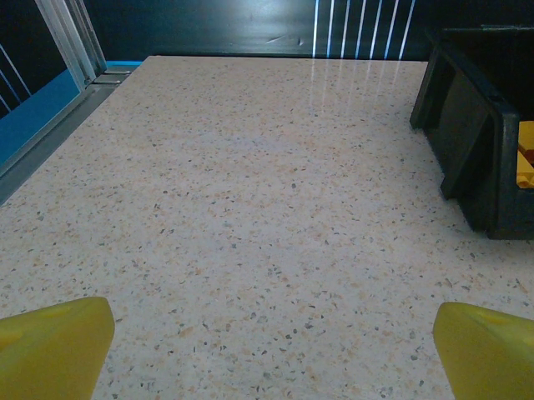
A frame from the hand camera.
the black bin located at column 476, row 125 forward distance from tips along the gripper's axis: 12.8 centimeters
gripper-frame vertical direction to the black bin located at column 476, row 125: up
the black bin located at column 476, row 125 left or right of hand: right
